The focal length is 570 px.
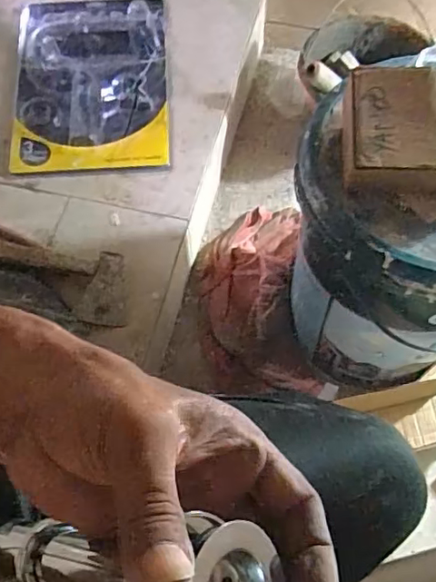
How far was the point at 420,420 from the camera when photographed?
0.86m

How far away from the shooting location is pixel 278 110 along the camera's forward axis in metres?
1.18

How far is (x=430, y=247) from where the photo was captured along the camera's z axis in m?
0.59

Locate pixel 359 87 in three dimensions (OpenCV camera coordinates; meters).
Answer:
(0.145, -0.205, 0.610)

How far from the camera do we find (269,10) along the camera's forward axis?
124.7 cm

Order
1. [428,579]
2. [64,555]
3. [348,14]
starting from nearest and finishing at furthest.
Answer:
[64,555] < [428,579] < [348,14]

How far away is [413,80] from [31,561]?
1.834 feet

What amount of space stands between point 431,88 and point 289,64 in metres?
0.69

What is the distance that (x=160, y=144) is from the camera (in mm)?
971

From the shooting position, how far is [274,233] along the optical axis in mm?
1019

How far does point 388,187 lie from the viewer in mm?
600

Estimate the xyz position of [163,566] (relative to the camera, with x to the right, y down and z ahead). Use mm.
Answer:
(-18, 90, 178)

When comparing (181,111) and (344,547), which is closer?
(344,547)

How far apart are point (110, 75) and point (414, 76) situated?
59.3 cm

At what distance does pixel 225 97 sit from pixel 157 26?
0.20 metres

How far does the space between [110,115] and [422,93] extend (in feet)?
1.81

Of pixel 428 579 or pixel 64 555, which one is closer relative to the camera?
pixel 64 555

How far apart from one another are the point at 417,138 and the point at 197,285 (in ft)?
1.55

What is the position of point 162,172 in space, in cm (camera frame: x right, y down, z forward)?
(-9.1, -18.9, 95.7)

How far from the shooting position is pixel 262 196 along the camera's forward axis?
1.08m

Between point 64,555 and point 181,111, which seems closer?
point 64,555

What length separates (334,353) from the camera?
2.803ft

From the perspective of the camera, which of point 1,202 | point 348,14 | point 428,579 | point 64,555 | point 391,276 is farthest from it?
point 348,14
